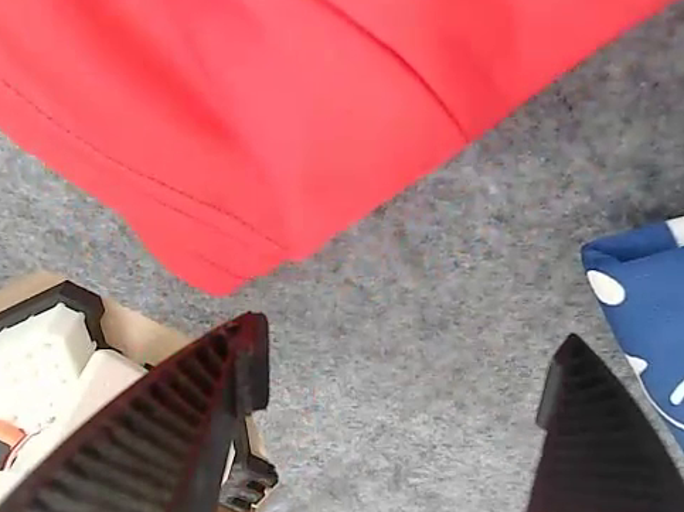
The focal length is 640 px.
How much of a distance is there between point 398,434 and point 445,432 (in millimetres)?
18

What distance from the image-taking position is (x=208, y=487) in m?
0.100

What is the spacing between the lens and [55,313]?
22.3cm

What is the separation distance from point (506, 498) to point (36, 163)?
0.710 ft

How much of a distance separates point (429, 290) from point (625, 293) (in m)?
0.060

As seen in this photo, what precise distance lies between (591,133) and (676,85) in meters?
0.021

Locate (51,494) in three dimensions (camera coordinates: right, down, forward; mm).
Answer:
(-37, 31, 82)

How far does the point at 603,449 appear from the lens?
3.81 inches

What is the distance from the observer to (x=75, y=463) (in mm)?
88

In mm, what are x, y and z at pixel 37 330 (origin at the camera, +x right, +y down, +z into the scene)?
(-106, 26, 221)

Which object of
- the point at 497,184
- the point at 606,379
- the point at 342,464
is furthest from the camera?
the point at 342,464

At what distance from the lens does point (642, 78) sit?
153 millimetres

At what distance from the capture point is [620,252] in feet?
0.529

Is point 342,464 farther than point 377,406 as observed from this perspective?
Yes

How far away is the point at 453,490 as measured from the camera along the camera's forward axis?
0.875 feet

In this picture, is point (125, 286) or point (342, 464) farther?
point (342, 464)

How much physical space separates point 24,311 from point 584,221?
19.2cm

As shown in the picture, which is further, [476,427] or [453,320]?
[476,427]

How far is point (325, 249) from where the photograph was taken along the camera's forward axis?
0.197 m

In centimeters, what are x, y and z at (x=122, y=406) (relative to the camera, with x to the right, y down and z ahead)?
(-3.5, 2.4, 10.1)

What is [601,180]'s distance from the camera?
0.171m

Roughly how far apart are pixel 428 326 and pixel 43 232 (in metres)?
0.131

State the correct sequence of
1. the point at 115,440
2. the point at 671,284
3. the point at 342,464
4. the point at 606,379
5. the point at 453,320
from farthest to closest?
the point at 342,464
the point at 453,320
the point at 671,284
the point at 606,379
the point at 115,440
